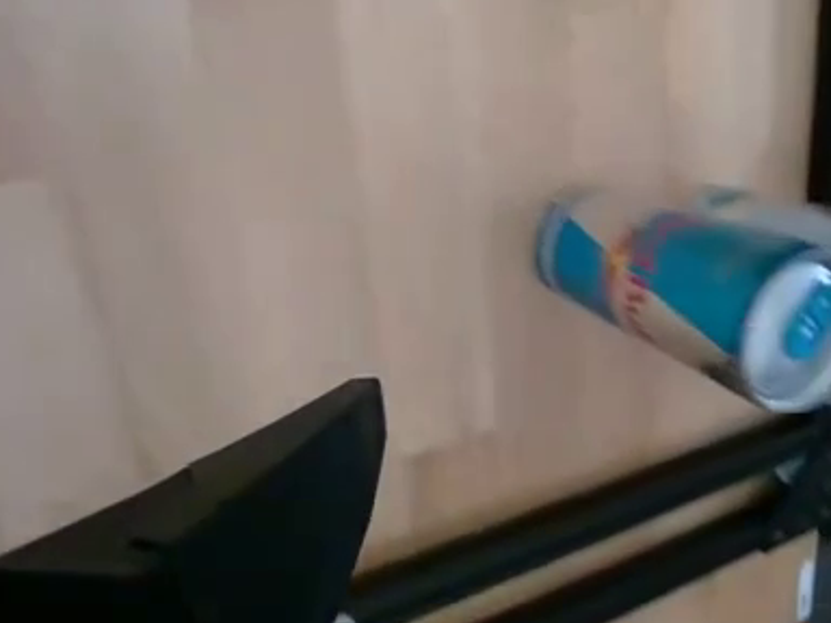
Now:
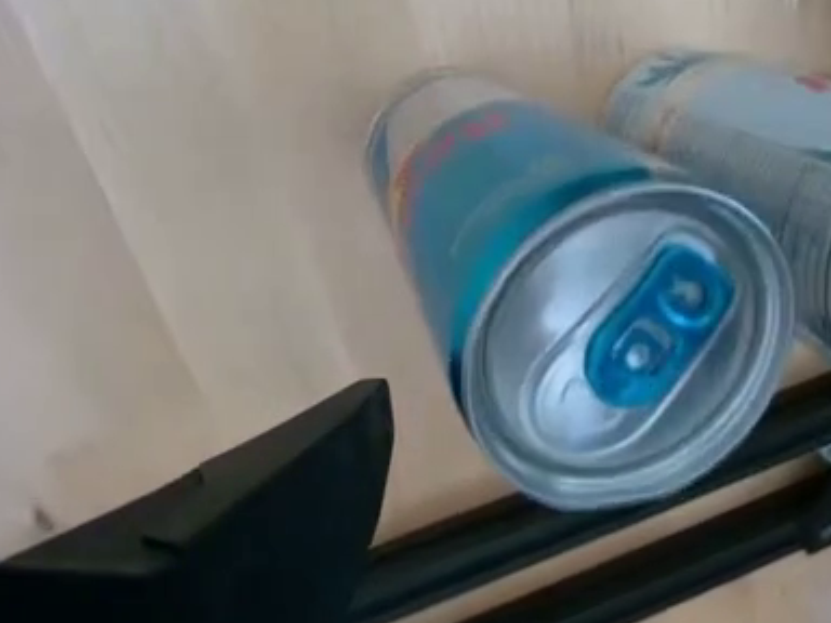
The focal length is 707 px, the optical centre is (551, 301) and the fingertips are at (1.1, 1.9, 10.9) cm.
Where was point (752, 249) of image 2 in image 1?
out of view
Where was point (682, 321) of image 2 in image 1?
[822, 318]
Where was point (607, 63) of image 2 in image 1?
[679, 193]
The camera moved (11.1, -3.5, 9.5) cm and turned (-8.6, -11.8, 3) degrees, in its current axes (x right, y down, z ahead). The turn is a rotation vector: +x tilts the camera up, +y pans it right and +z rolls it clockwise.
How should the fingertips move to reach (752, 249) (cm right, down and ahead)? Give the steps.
Match in image 1: out of view, so can't triangulate
Depth ≈ 10.5 cm
Right of the camera = (x - centre x) × depth / focal length = (752 - 551) × 10.5 / 707 = 3.0 cm
Down from the camera = (y - centre y) × depth / focal length = (249 - 301) × 10.5 / 707 = -0.8 cm
From the fingertips = (right, down, depth) - fingertips = (3.0, -0.8, 10.5) - (1.1, 1.9, 10.9) = (1.9, -2.7, -0.4) cm
Is that point where the fingertips would close? no
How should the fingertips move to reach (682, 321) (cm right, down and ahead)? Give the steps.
Match in image 1: (822, 318)
Lens distortion: small
Without the rotation = (822, 318) rotated by (8.6, 11.8, -3) degrees = (1008, 187)
Disparity in x = 1008 - 682 = 326 px
Pixels from centre = 1008 - 551 = 457 px
Depth = (focal length × move right - pixels from centre × move ahead) / disparity = (707 × 11.1 - 457 × 9.5) / 326 = (7847.7 - 4341.5) / 326 = 3506.2 / 326 = 10.8 cm
Right of the camera = (x - centre x) × depth / focal length = (682 - 551) × 10.8 / 707 = 2.0 cm
Down from the camera = (y - centre y) × depth / focal length = (321 - 301) × 10.8 / 707 = 0.3 cm
From the fingertips = (right, down, depth) - fingertips = (2.0, 0.3, 10.8) - (1.1, 1.9, 10.9) = (0.9, -1.6, -0.1) cm
Is that point where the fingertips would close? maybe
